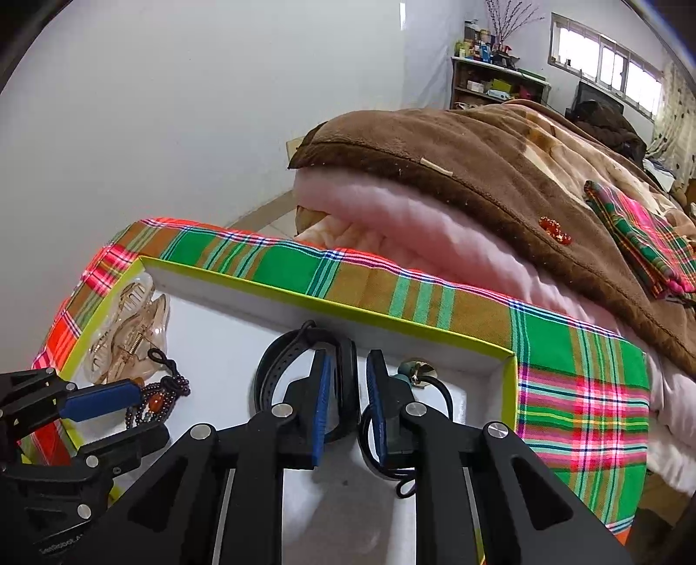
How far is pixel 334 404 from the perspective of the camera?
0.417 ft

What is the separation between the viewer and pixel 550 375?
0.421ft

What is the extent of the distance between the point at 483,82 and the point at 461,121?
1.843 meters

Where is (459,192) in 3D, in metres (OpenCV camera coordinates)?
(0.120, -0.105, 0.252)

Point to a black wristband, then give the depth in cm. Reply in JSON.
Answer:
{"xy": [279, 365], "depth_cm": 13.5}

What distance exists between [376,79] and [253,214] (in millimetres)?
919

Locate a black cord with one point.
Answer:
(446,395)

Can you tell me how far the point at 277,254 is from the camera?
201 mm

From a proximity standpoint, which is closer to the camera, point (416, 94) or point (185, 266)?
point (185, 266)

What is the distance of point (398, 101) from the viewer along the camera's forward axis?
1.220m

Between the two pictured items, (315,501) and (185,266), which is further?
(185,266)

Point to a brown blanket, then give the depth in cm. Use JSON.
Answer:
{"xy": [479, 165], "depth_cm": 28.5}

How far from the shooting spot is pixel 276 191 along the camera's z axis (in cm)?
102.3

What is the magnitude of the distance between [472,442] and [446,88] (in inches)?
86.13

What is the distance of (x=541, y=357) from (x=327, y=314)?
14.1 cm

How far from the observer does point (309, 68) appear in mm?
769

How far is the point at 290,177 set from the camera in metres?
1.039

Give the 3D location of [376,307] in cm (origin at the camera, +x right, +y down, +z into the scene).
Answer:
(1.9, 1.0, 17.0)

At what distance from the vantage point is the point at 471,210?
0.250 meters

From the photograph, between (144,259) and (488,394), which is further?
(144,259)
